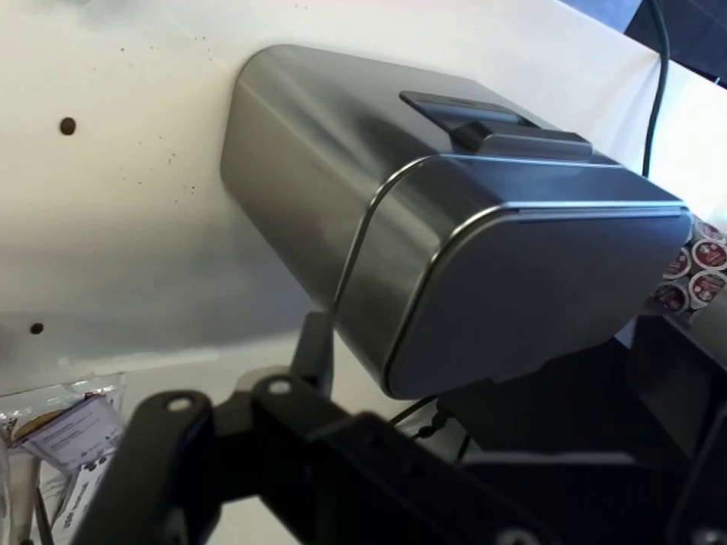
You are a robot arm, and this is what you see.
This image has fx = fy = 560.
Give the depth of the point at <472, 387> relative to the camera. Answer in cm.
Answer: 69 cm
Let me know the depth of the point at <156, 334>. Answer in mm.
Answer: 457 mm
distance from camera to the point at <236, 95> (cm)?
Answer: 36 cm
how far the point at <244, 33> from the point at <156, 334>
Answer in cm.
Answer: 25 cm
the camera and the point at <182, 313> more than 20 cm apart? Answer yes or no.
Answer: yes
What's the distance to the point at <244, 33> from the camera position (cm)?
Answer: 35 cm
